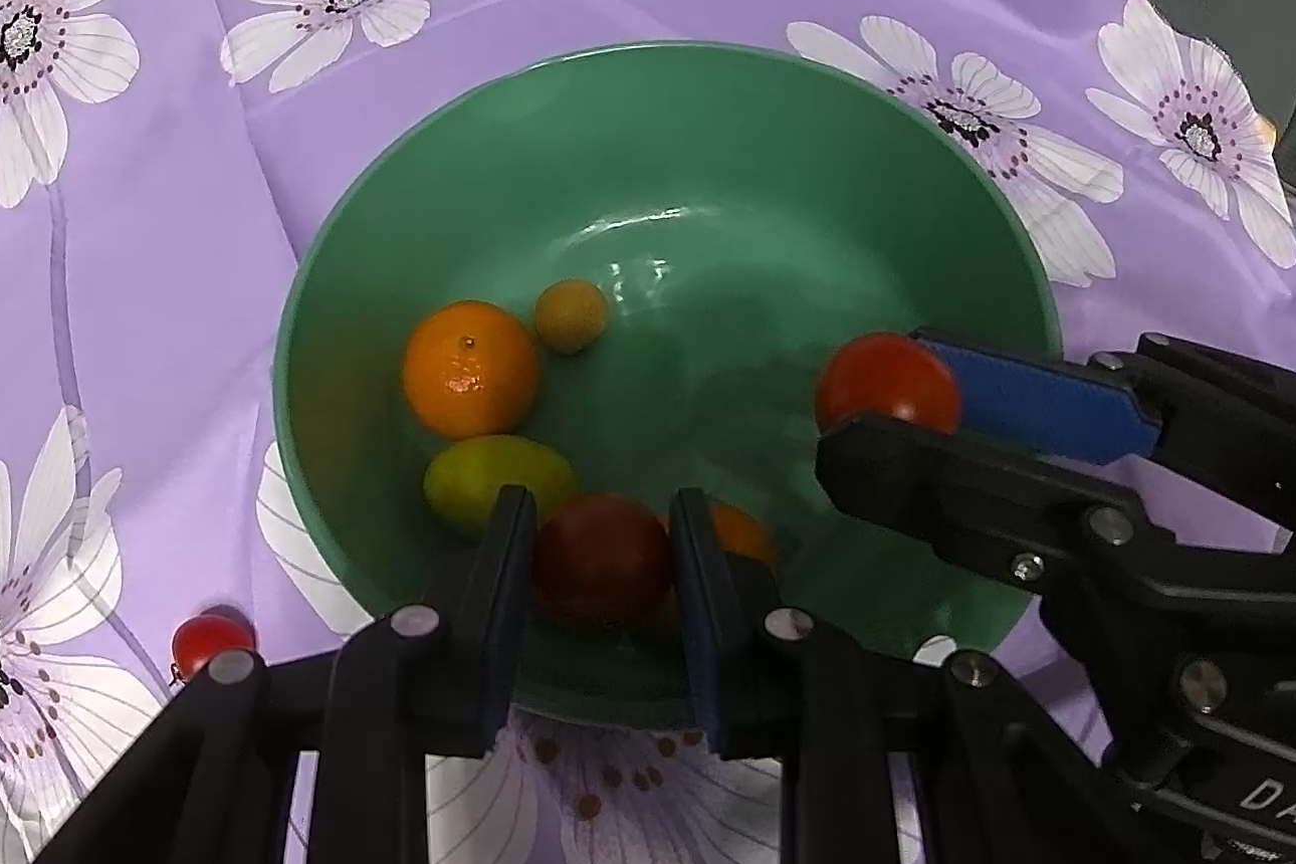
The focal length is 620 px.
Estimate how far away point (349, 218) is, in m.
0.171
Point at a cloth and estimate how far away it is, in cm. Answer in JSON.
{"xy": [156, 118], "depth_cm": 34.4}
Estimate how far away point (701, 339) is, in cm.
22.1
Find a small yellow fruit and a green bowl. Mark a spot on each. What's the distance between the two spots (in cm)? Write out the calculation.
Small yellow fruit: pixel (570, 315), depth ≈ 20.9 cm
Green bowl: pixel (809, 166), depth ≈ 20.8 cm
Difference across the image ≈ 10.2 cm
Depth difference = 20.9 − 20.8 = 0.1 cm
Total distance = √(difference across the image² + depth difference²) = √(10.2² + 0.1²) = 10.2 cm
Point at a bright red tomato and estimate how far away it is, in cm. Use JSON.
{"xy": [887, 384], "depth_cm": 9.5}
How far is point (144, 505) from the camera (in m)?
0.170
